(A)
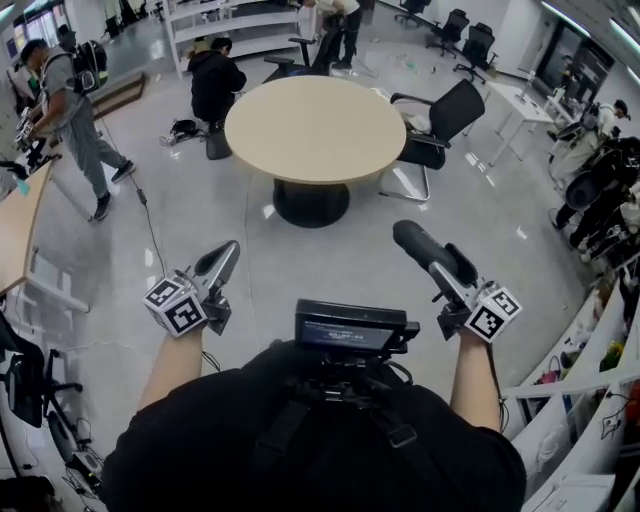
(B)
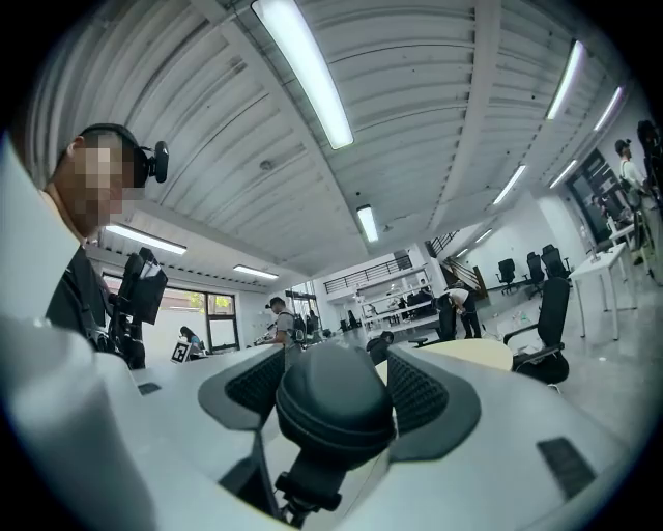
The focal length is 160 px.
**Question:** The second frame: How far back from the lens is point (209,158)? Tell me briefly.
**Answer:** Roughly 111cm from the viewpoint.

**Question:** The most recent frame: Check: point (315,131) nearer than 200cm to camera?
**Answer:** Yes

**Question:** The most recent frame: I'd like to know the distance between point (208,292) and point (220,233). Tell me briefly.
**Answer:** Somewhere around 243cm.

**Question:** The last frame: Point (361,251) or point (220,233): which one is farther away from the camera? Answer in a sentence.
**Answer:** Point (361,251) is the farther one.

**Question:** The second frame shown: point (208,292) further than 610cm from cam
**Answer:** No

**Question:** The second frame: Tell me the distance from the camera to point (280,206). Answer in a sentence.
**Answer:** The camera is 207cm from point (280,206).

